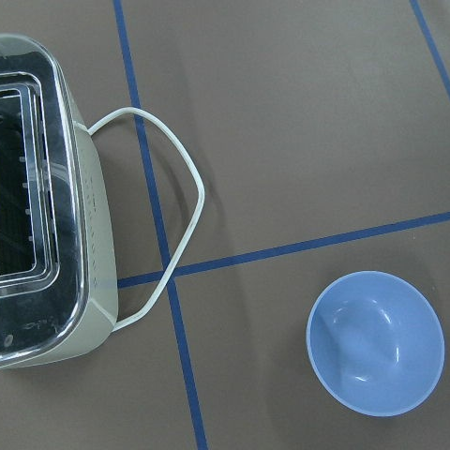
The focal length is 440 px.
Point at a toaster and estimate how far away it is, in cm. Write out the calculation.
Position in the image: (16, 278)
Endpoints: (15, 36), (15, 366)
Apparent size = 366 − 36 = 330 px
Real size ≈ 24.5 cm
Depth = focal length × real size / apparent size = 440 × 24.5 / 330 = 32.7 cm
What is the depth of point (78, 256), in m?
0.304
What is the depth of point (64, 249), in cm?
30.4
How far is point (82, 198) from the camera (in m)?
0.327
